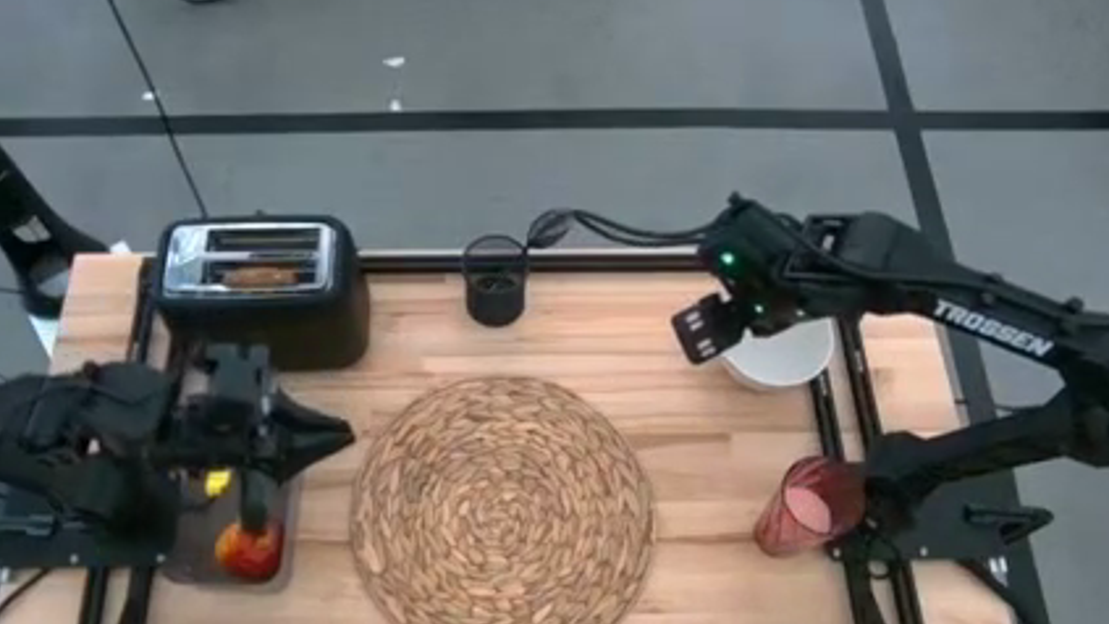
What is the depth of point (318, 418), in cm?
75.1
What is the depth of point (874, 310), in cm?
69.9
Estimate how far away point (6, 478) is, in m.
0.852
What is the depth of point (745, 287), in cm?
82.0
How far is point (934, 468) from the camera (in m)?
0.863
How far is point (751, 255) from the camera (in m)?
0.732
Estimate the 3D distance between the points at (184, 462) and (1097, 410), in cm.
74.4
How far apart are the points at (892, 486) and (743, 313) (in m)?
0.265
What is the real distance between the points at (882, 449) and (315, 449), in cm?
61.5
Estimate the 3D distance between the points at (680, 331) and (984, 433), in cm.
30.7
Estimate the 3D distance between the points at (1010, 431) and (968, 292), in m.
0.193
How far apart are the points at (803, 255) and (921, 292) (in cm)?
9.7
